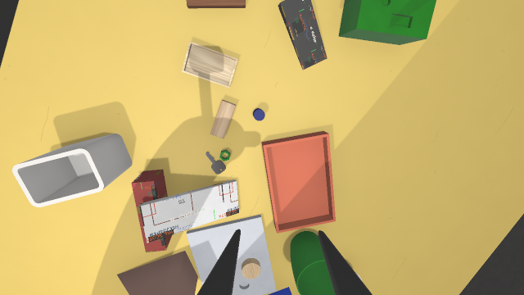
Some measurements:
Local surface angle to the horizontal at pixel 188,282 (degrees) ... 90
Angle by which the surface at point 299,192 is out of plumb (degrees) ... 90
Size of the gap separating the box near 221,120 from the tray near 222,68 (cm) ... 2
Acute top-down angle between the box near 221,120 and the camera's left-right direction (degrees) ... 68
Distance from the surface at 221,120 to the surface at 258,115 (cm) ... 6
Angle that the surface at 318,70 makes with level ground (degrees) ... 0
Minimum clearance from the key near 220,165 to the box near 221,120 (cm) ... 3
